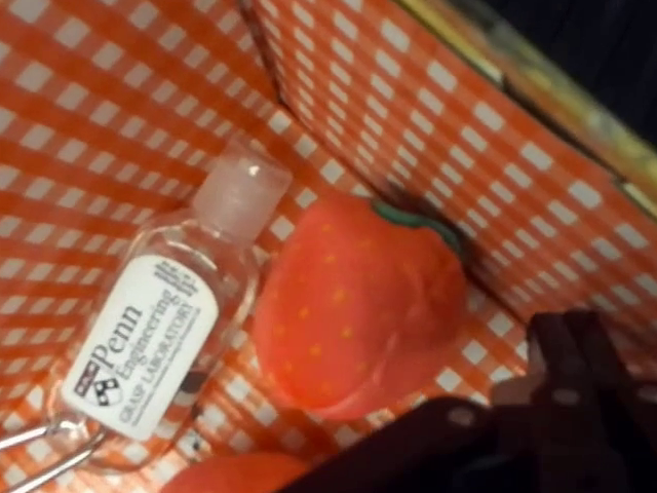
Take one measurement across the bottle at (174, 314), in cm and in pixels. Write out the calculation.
True size ≈ 11.8 cm
Edge pixels: (37, 487), (288, 172)
Size in pixels = √((288 − 37)² + (487 − 172)²) = 403 px
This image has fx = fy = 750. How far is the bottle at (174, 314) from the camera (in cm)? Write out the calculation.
Depth = focal length × true size ÷ size in pixels = 750 × 11.8 ÷ 403 = 22.0 cm
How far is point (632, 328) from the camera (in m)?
0.159
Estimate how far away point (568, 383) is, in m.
0.132
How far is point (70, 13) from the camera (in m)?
0.133
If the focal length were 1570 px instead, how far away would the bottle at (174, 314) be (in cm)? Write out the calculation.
Depth = focal length × true size ÷ size in pixels = 1570 × 11.8 ÷ 403 = 46.0 cm
